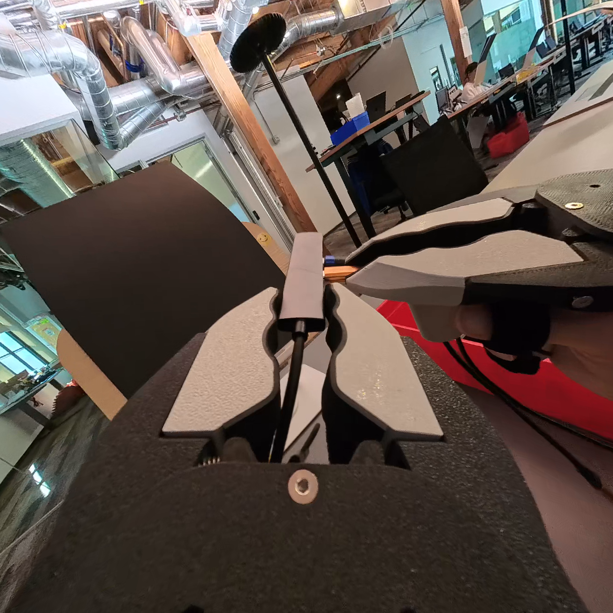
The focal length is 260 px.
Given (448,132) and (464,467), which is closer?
(464,467)

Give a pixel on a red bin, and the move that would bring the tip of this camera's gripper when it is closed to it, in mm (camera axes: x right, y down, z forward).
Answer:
[497, 381], offset (223, 96, 155)

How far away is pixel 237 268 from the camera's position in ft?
1.393

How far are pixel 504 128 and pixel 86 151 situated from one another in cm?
540.5

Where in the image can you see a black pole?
(310, 147)

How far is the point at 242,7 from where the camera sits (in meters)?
2.333

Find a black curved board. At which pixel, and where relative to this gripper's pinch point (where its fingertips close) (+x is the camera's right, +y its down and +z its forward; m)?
(132,282), offset (-0.257, -0.028, 0.238)

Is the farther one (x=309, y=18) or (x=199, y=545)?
(x=309, y=18)

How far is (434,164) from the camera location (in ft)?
4.314

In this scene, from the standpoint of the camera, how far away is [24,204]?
3626mm

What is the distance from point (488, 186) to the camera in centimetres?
105.0

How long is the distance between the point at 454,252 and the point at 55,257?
0.509 m

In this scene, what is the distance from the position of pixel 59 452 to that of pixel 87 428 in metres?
0.339

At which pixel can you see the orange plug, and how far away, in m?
(335, 273), 0.145 m

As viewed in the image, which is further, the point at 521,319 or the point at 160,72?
the point at 160,72

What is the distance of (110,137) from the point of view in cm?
258.9

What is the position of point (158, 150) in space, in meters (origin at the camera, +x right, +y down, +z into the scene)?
(-1.957, -2.054, 3.394)

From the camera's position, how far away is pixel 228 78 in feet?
8.389

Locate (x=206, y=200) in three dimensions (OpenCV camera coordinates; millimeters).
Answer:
(-177, -188, 457)

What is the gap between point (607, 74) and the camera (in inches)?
58.79

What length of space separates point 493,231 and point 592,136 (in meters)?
1.365

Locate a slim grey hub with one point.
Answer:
(303, 282)
